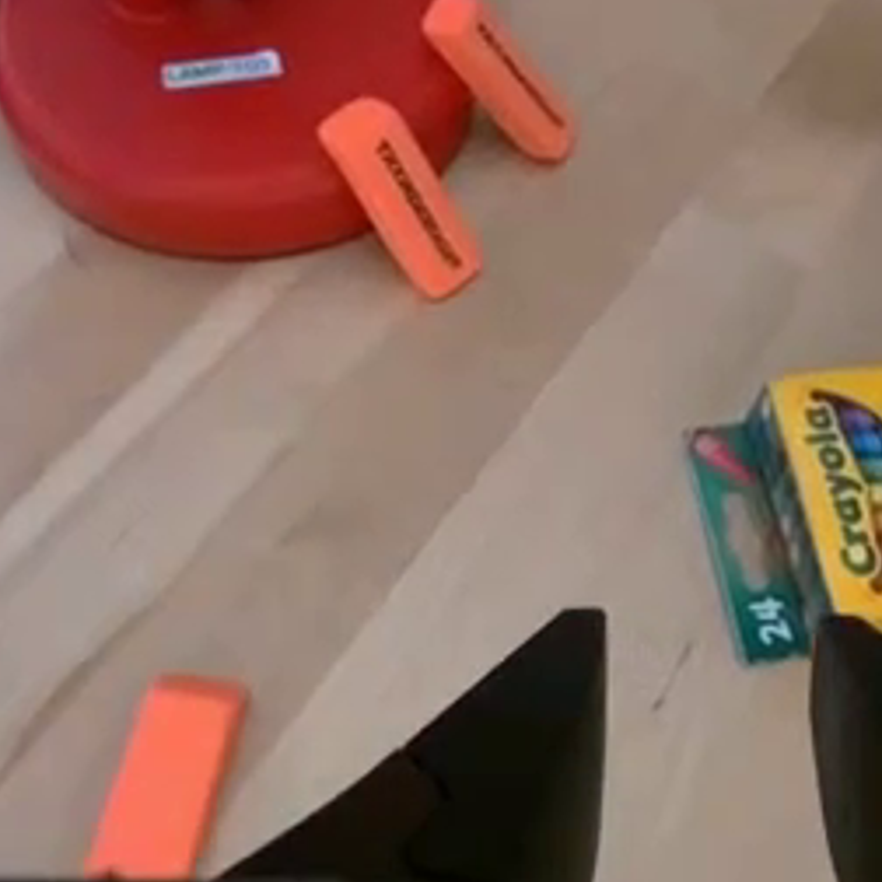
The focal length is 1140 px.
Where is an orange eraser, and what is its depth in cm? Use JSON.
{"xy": [484, 54], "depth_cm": 34.5}
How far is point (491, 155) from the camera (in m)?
0.369
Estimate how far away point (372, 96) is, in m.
0.338
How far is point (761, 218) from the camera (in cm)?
37.1
